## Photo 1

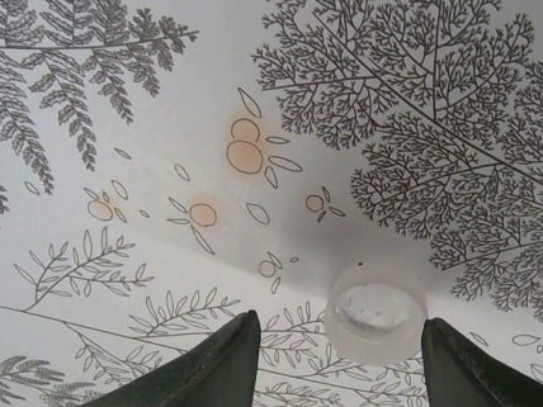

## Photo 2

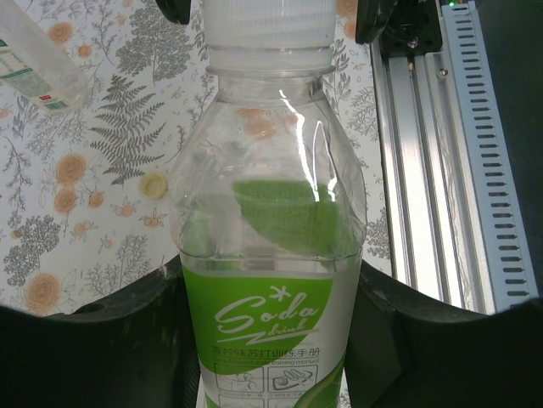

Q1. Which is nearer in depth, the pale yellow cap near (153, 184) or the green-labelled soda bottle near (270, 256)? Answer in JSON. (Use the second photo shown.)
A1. {"answer": "green-labelled soda bottle"}

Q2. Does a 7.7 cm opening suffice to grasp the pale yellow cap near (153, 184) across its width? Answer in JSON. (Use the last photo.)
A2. {"answer": true}

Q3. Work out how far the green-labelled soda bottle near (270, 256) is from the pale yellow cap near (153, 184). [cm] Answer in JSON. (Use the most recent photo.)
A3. {"answer_cm": 33.7}

